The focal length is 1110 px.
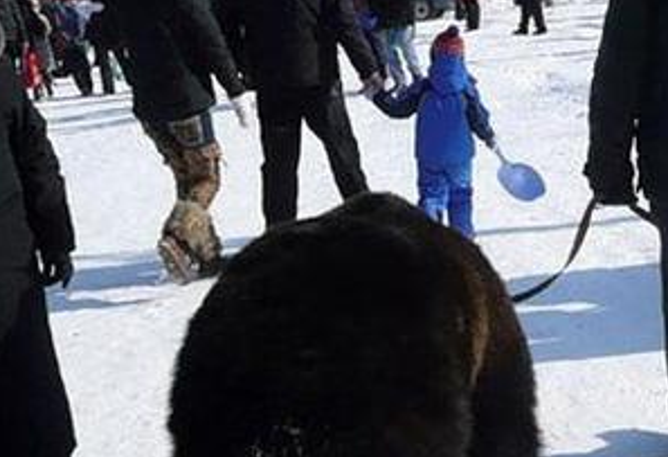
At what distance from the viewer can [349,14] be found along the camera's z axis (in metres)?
6.61

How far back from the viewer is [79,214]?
9.16 meters

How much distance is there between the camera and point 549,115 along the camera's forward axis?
1126 centimetres

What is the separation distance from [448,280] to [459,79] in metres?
3.46

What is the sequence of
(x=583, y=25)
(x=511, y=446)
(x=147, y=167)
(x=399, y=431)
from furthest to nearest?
(x=583, y=25) > (x=147, y=167) > (x=511, y=446) > (x=399, y=431)

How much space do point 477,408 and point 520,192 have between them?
3.18m

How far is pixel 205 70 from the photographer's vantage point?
20.9 feet

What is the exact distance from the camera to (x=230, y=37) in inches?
263

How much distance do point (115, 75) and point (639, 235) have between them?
13.9m

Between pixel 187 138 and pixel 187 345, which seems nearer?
pixel 187 345

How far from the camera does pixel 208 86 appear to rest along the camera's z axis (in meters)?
6.48

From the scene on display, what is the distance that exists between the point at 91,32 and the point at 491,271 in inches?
391

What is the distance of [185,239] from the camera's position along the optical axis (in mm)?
6481

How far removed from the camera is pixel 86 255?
25.5 ft

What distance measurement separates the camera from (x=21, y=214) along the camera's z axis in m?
3.49

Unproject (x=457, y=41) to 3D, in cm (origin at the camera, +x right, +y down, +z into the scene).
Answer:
(70, -105, 626)

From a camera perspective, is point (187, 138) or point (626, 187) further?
point (187, 138)

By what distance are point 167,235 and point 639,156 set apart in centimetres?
353

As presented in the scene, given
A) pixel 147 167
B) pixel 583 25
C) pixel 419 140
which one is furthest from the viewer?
pixel 583 25

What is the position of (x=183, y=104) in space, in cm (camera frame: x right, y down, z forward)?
(-86, -71, 634)

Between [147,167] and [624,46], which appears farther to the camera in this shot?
[147,167]

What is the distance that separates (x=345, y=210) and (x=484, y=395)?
65 cm

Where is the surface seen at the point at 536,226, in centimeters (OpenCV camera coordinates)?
(132, -1, 719)
